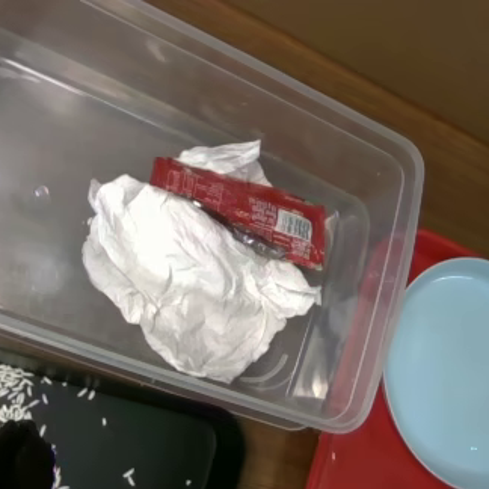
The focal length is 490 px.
How long is a straight line from the fingertips to the black tray at (169, 436)? Round it.
0.24 m

